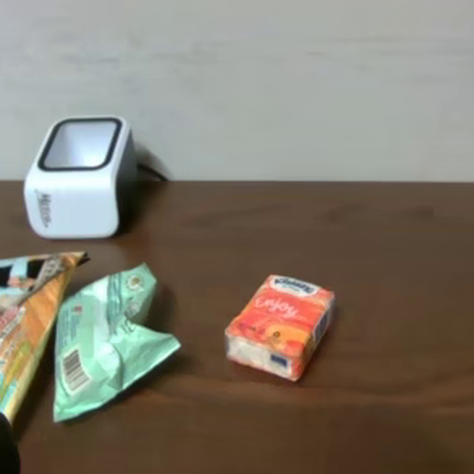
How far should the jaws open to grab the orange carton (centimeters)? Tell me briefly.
Approximately 5.3 cm.

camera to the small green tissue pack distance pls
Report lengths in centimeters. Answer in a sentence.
The depth is 31.0 cm.

